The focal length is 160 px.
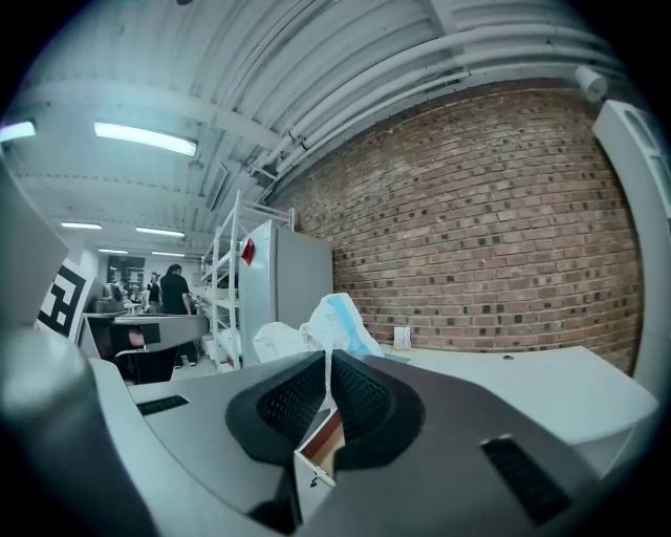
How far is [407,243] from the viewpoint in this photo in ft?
2.984

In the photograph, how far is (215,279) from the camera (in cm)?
169.8

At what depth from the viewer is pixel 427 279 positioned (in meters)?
0.823

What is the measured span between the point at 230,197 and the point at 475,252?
286.9 centimetres

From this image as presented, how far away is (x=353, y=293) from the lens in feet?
3.752

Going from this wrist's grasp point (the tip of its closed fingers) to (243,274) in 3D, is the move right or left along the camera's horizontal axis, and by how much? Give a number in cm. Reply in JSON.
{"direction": "left", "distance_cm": 61.7}

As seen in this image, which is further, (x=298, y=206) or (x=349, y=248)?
(x=298, y=206)

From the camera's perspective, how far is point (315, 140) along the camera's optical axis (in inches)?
46.82

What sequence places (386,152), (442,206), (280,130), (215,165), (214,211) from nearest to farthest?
(442,206), (386,152), (280,130), (215,165), (214,211)

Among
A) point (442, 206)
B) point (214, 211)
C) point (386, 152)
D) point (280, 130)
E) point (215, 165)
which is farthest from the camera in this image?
point (214, 211)

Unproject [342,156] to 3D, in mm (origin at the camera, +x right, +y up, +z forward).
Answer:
(88, 1076, 1287)

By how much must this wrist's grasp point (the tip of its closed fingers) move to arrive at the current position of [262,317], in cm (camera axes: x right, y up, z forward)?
(-38.6, -20.1, 72.1)

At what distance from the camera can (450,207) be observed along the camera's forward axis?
0.742m

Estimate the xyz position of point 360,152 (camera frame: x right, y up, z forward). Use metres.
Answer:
(0.232, 1.020, 1.156)

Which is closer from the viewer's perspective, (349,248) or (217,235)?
(349,248)

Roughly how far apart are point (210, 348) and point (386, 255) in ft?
7.802

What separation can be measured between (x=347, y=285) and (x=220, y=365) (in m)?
1.854

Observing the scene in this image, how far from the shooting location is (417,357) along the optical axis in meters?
0.714

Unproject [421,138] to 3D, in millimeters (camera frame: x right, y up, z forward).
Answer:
(618, 924, 821)

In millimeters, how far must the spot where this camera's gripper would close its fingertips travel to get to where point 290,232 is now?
911

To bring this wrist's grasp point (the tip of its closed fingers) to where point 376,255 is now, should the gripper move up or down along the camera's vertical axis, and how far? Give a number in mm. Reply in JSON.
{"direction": "up", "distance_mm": 165}

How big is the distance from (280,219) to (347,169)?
805mm

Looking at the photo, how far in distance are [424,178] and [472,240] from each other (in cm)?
48.2

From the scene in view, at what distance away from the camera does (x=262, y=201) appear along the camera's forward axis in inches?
85.82

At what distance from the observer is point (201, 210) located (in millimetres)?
2615

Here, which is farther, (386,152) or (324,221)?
(324,221)

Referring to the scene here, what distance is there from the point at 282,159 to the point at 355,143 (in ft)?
2.722
